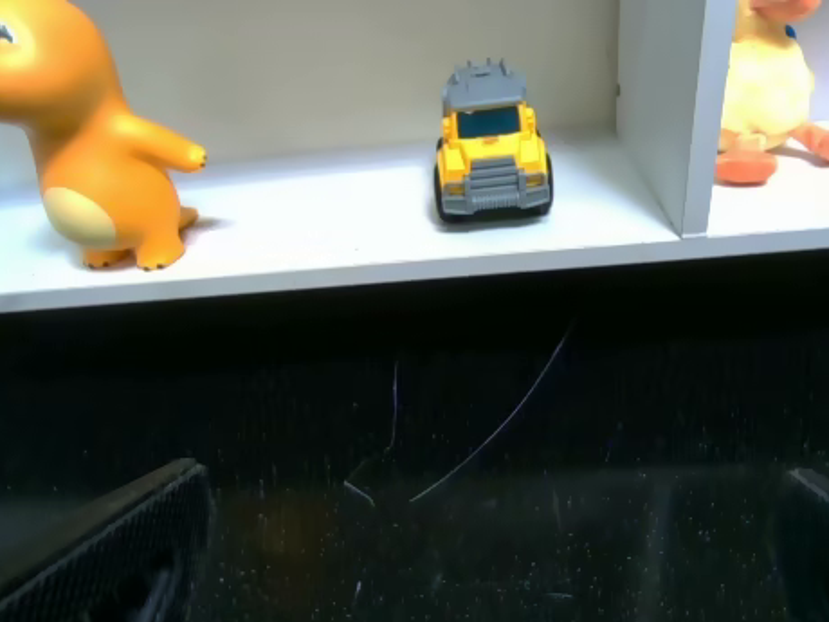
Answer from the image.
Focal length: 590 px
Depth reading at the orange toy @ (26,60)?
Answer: 0.253 meters
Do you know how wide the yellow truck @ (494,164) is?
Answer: 0.054 meters
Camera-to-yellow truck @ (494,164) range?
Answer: 0.295 meters
